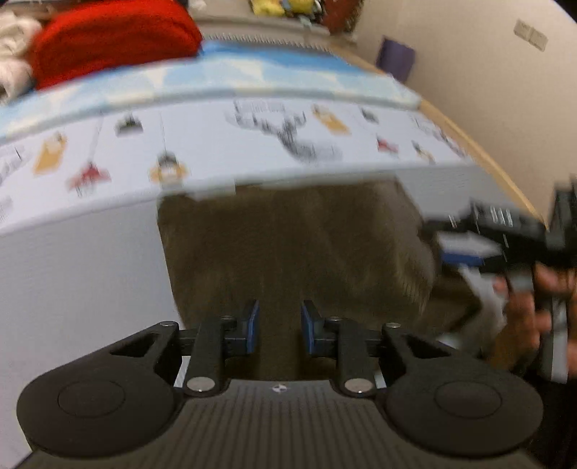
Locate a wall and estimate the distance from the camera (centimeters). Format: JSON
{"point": [469, 90], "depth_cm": 93.5}
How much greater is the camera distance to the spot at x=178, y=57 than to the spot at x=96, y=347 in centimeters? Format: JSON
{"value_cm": 46.4}
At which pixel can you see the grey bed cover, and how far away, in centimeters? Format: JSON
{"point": [72, 271], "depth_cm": 22.7}
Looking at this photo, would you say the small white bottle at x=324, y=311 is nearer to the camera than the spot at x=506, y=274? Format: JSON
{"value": null}
